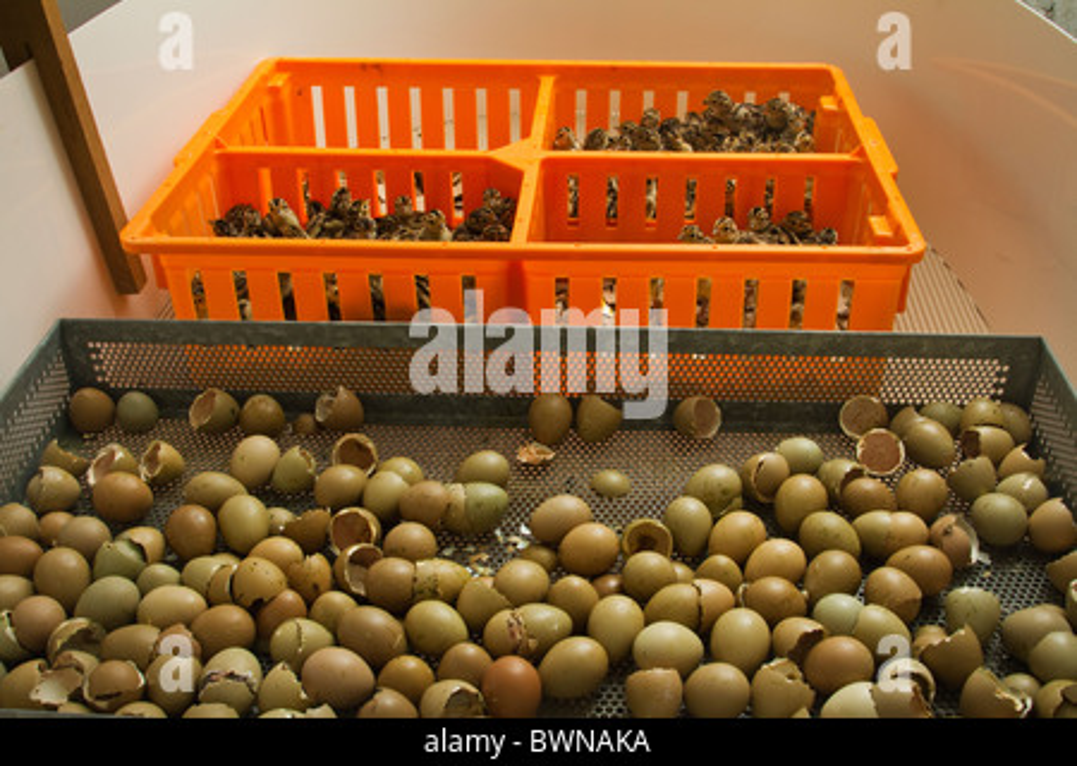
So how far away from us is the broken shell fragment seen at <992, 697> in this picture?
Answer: About 914 mm.
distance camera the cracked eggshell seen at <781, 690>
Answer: About 922 mm.
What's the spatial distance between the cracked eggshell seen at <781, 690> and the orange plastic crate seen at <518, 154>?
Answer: About 526 mm.
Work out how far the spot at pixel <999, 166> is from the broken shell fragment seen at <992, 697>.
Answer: About 537 mm.
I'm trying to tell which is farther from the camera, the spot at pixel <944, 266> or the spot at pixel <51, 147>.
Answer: The spot at pixel <944, 266>.
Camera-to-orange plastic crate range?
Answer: About 1275 mm.
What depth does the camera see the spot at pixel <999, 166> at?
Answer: About 1301 mm.
